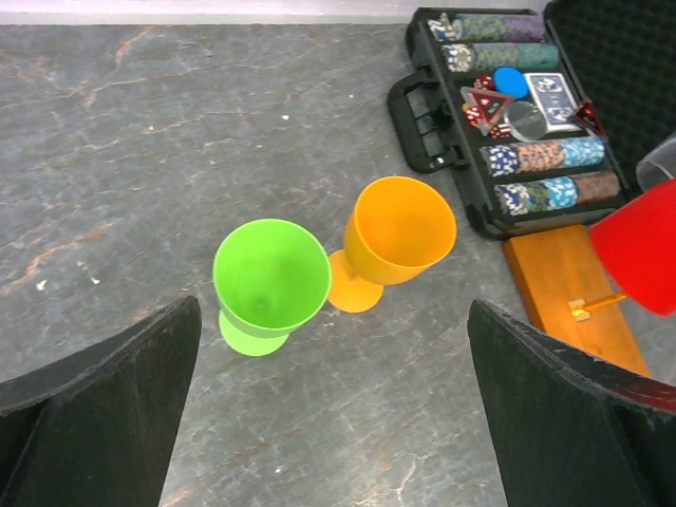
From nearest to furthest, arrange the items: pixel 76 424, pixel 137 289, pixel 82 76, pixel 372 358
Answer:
pixel 76 424
pixel 137 289
pixel 372 358
pixel 82 76

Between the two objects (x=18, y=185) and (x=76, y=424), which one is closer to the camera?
(x=76, y=424)

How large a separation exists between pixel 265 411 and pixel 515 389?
1.237 ft

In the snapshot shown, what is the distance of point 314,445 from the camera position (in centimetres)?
44.6

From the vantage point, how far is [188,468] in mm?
414

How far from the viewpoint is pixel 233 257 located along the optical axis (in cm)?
35.1

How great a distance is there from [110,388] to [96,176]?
1.517 ft

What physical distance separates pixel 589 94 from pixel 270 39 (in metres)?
0.445

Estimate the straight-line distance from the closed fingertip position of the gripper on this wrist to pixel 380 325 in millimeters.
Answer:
363

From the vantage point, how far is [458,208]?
0.581 m

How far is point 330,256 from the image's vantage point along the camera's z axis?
517mm

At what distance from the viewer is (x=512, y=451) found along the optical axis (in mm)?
112

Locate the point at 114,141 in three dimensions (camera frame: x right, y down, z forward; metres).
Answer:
(-0.247, -0.125, 0.505)

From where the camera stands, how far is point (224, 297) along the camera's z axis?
0.352 m

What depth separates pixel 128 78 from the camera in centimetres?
53.5

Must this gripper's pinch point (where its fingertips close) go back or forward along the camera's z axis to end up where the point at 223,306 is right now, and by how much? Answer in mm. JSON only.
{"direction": "forward", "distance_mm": 164}

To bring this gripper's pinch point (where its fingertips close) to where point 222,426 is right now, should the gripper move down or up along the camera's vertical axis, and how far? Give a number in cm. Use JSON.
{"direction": "down", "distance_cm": 14.5}

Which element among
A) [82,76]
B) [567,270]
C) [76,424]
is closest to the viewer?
[76,424]

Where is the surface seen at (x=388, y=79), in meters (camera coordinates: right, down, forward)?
(0.069, -0.240, 0.628)

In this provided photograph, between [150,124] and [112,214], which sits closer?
[112,214]

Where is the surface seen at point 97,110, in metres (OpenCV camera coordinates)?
(-0.270, -0.161, 0.512)

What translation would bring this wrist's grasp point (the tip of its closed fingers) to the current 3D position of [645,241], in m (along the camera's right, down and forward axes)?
(0.208, -0.027, 0.154)

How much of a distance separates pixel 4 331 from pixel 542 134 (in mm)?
628

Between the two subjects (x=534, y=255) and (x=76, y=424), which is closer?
(x=76, y=424)

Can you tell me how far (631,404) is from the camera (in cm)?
6.9

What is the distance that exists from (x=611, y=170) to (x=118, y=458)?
650mm

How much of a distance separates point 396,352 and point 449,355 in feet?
0.206
